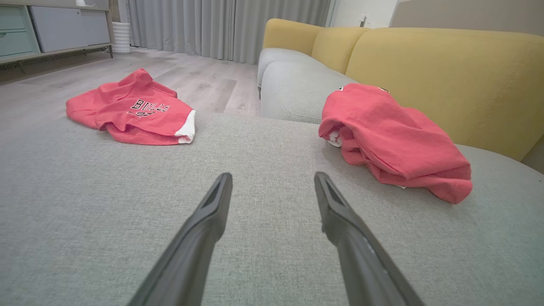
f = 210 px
what is distance of pixel (377, 77) to the camera
Give it in centimetres.
114.4 cm
As seen in the photo, which lies farther from the camera: pixel (293, 233) or pixel (289, 46)?
pixel (289, 46)
I'd like to know the distance between pixel (251, 240) and pixel (293, 233). Give it in centimetres.
3.8 cm
Looking at this photo, what's the depth of pixel (195, 96)? Give it in centimetres.
160.5 cm
Guess how far pixel (251, 240) is from the lens. Give it in centimetres.
17.7 cm
Report the point-to-point distance between pixel (289, 46) and pixel (377, 77). Give it in centimetres.
174.8 cm
